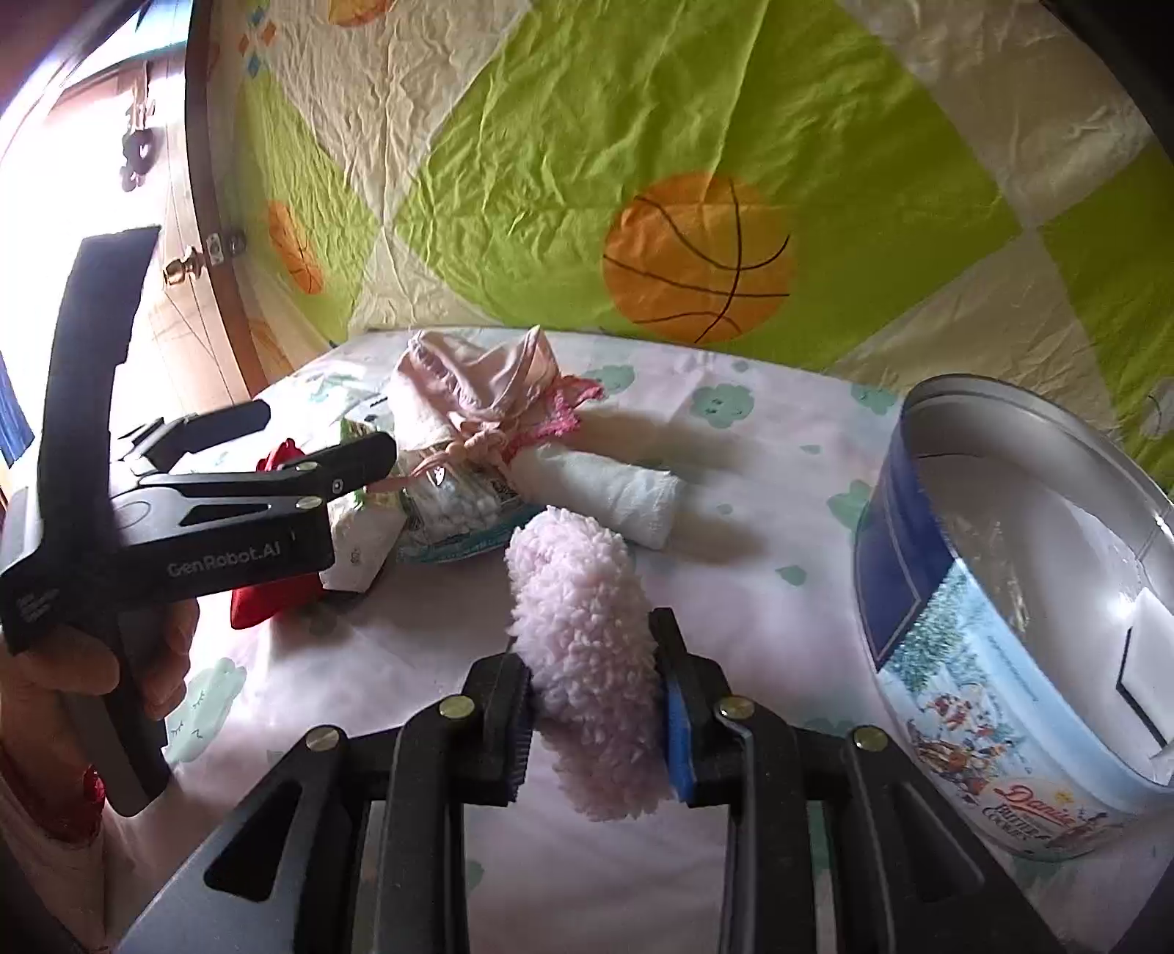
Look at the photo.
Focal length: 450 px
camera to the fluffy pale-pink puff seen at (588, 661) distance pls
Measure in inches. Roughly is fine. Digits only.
3

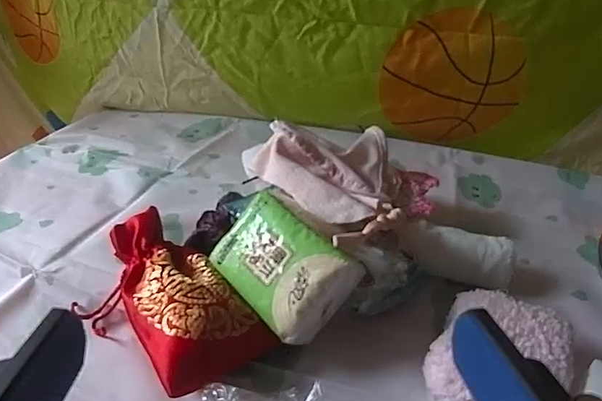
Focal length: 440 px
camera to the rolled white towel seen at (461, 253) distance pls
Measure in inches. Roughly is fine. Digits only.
10

